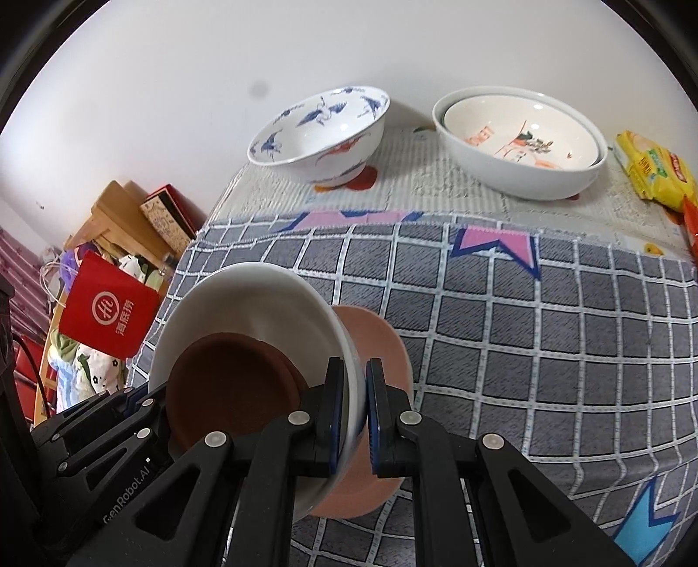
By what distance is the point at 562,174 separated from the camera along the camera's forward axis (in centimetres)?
15.3

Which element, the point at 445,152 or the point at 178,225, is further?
the point at 178,225

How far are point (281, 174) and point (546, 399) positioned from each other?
323 mm

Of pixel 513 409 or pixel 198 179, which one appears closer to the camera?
pixel 513 409

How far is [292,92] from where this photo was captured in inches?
12.34

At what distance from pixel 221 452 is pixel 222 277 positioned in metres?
0.092

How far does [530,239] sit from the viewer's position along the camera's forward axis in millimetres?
193

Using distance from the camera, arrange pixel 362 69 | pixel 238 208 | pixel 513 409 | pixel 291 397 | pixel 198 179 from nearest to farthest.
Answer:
pixel 291 397 < pixel 513 409 < pixel 362 69 < pixel 238 208 < pixel 198 179

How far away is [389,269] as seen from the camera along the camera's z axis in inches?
8.83

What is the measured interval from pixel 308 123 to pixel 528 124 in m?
0.306

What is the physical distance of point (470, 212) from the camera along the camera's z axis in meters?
0.236

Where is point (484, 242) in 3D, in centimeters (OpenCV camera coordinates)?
(11.0, -4.6, 20.6)

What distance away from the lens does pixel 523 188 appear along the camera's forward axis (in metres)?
0.191

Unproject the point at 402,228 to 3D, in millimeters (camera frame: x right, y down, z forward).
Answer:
(41, -59, 224)

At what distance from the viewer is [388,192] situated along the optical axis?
0.281 metres

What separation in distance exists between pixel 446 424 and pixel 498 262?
5.34 inches

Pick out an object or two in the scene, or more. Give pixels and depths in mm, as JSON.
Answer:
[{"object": "brown bowl", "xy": [226, 384], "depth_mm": 114}, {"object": "pink plate", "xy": [375, 335], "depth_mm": 165}, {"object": "white bowl", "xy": [244, 300], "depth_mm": 136}, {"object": "checked cloth", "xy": [545, 332], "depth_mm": 167}]

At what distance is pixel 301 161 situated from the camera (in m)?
0.233
